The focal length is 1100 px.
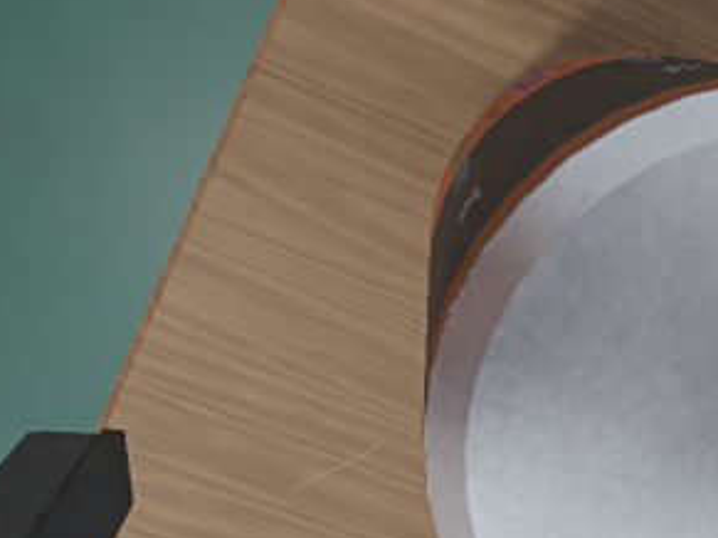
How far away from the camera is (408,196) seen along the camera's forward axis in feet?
0.701

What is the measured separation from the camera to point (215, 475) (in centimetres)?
22.9

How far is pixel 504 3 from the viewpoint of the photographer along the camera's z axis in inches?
8.05

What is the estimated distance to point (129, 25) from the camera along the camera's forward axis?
98.7 centimetres

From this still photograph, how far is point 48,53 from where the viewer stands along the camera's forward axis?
99.7 cm
